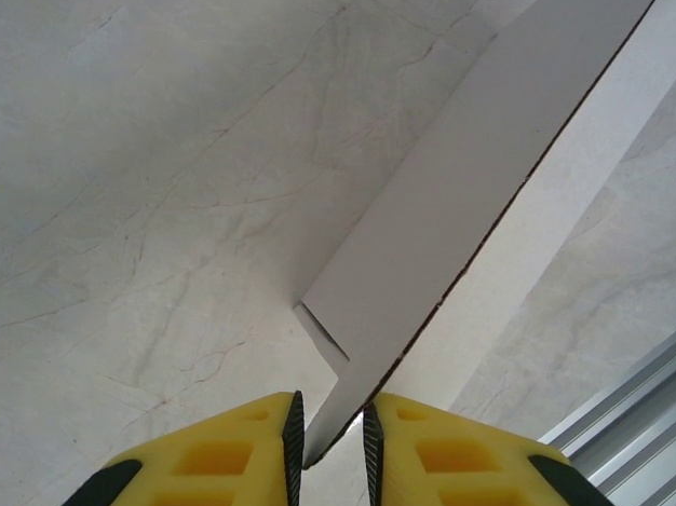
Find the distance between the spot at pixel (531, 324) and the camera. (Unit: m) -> 0.260 m, roughly.
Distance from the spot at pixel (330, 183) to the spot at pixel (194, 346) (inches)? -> 4.5 in
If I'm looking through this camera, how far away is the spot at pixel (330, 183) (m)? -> That's 0.236 m.
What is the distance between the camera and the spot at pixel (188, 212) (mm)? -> The spot at pixel (188, 212) sits about 222 mm away.
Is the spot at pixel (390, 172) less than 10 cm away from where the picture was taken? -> nope
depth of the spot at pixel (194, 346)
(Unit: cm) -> 22.4 cm from the camera.
